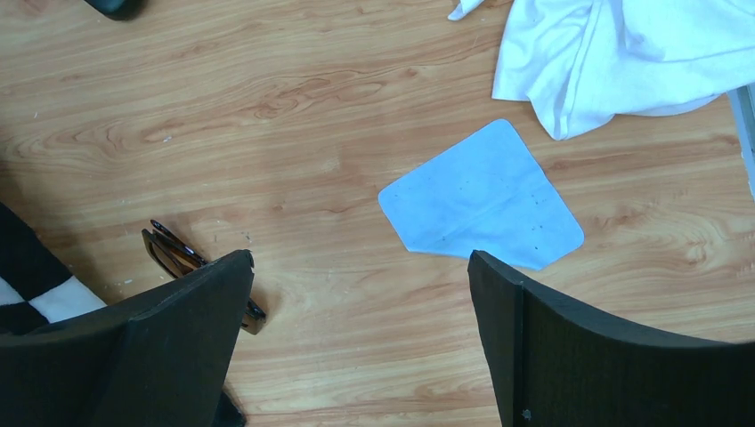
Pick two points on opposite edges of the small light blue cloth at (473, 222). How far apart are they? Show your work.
Actual size ~ 13.0 cm
Endpoints: (423, 253), (547, 177)
Size in the image = sqrt((547 - 423)**2 + (253 - 177)**2) = 145 px
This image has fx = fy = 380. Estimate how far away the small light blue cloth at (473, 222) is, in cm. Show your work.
Depth = focal length * actual size / size in the image = 380 * 13.0 / 145 = 34.1 cm
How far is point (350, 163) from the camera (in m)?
0.368
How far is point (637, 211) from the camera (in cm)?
32.8
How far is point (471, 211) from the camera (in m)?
0.347
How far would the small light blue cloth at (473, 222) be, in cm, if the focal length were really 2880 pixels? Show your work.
Depth = focal length * actual size / size in the image = 2880 * 13.0 / 145 = 258.2 cm
